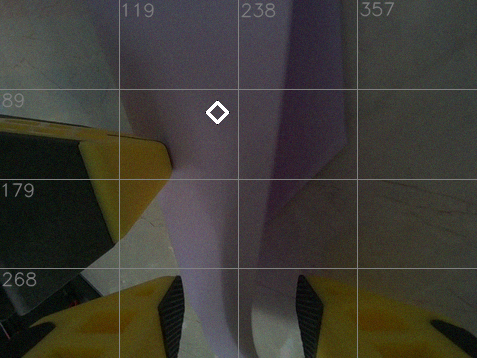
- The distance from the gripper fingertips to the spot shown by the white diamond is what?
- 2.3 inches
